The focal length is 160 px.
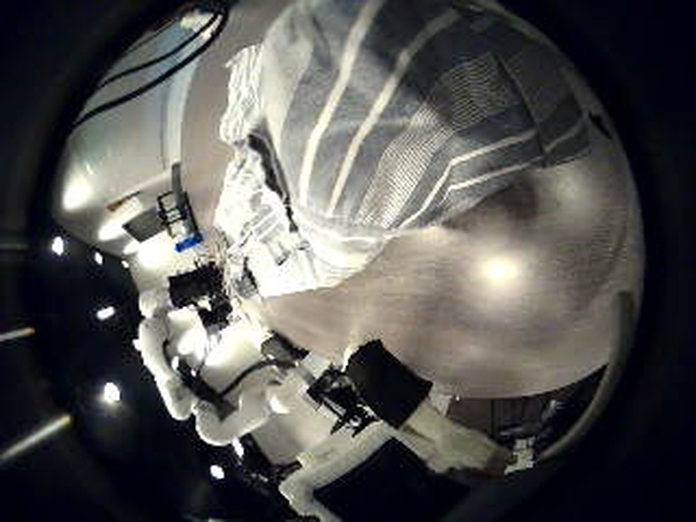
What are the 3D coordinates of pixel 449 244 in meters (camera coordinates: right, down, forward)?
(0.089, -0.010, 0.122)

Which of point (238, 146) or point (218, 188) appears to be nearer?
point (238, 146)

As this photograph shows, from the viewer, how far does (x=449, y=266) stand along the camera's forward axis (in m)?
0.129

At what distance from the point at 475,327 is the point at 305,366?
613mm

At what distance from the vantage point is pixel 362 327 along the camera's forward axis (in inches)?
9.82

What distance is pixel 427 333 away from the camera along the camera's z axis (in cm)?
17.6

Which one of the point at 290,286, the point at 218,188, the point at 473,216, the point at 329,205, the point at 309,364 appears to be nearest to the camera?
the point at 329,205

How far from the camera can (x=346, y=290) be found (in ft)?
0.748

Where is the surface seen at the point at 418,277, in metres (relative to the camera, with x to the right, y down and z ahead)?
(0.075, 0.020, 0.153)

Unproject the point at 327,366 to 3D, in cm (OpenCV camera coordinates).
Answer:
(-6.1, 44.9, 59.2)

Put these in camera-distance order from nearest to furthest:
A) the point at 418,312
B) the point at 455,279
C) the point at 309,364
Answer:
the point at 455,279 < the point at 418,312 < the point at 309,364

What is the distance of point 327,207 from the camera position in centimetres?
7.5

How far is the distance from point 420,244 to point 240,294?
482mm

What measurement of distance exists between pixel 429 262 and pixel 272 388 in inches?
26.25

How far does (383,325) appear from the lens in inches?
8.49

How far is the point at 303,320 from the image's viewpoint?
0.386m

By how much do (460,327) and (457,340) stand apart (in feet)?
0.076

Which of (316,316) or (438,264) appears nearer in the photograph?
(438,264)

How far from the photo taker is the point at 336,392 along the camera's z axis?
55.6cm

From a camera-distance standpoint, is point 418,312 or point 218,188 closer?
point 418,312

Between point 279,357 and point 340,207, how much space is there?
6.823ft

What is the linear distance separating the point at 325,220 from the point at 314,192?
0.017m

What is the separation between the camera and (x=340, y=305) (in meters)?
0.255
